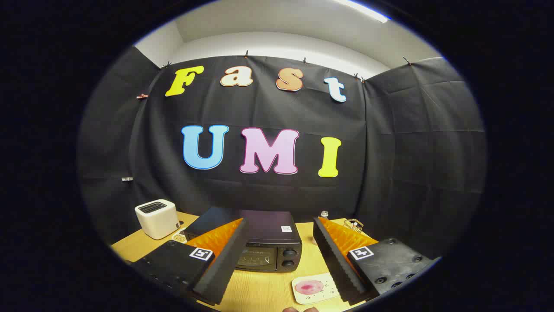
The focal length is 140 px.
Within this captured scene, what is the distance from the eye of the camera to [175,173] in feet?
2.405

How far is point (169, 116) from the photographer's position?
70.4cm

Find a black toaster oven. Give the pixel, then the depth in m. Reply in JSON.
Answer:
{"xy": [265, 242], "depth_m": 0.305}

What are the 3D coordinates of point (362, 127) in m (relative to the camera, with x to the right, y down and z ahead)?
(0.660, -0.318, 0.990)

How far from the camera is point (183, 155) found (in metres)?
0.746

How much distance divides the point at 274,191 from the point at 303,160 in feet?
0.948

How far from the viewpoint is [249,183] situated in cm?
83.1

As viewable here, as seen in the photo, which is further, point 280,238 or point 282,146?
point 282,146

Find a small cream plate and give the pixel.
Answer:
(312,289)

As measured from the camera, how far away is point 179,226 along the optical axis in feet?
1.698

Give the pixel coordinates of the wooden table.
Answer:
(264,292)

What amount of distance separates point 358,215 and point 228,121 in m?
1.267

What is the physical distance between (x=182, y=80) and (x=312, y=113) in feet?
3.406

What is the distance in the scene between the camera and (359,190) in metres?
0.992

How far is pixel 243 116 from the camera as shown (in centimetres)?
81.6

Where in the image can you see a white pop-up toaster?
[156,218]

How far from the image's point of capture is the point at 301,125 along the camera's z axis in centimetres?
88.6

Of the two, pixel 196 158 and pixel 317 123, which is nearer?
pixel 196 158

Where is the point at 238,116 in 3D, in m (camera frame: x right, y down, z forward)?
(-0.264, -0.319, 0.811)

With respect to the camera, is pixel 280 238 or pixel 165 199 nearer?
pixel 280 238

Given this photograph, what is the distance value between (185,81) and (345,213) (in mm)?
1704
